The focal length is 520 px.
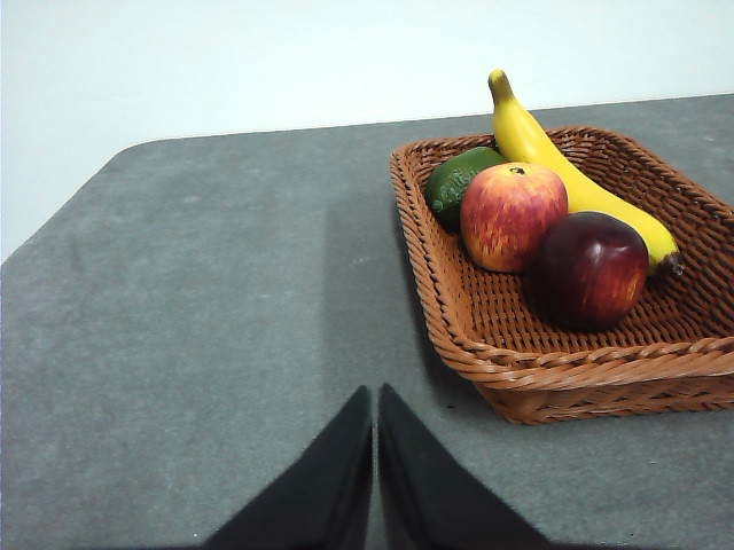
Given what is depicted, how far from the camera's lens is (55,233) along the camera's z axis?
473 millimetres

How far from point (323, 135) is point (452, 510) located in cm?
65.2

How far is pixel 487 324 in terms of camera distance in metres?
0.313

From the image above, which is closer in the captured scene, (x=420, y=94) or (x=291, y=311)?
(x=291, y=311)

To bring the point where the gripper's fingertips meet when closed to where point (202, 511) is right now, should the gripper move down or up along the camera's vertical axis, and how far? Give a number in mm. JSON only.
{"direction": "down", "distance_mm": 74}

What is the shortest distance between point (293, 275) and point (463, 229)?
132mm

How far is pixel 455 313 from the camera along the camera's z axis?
0.828 ft

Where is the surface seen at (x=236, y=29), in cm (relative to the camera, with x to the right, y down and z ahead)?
(-16.8, -29.8, 63.2)

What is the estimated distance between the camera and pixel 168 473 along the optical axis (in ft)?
0.815

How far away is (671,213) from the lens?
34.4 centimetres

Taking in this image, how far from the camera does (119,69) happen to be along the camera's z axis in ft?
2.112

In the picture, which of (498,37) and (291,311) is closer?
(291,311)

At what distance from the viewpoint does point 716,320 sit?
11.45 inches

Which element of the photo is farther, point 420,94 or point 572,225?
point 420,94

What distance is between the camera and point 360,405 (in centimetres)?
11.0

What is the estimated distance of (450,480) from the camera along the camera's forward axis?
80 mm

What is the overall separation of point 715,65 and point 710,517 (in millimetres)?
717

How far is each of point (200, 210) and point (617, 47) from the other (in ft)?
1.886

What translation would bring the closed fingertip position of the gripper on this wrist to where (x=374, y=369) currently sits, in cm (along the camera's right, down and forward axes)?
(-0.2, 2.5, 17.7)

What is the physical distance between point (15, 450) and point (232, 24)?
53.5 cm

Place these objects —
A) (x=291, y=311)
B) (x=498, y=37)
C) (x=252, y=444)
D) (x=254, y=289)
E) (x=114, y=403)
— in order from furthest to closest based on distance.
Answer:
(x=498, y=37)
(x=254, y=289)
(x=291, y=311)
(x=114, y=403)
(x=252, y=444)

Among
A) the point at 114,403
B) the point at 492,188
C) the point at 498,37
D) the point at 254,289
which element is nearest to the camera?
the point at 114,403

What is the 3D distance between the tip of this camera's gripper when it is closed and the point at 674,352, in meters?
0.149

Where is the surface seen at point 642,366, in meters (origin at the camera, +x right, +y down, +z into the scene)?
(0.106, 0.036, 0.208)

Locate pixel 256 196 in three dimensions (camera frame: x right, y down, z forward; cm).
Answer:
(-12.0, -8.0, 52.2)

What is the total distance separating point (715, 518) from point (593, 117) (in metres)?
0.576

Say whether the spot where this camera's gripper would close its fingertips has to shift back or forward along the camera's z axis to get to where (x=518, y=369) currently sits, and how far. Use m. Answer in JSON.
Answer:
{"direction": "forward", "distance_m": 0.087}
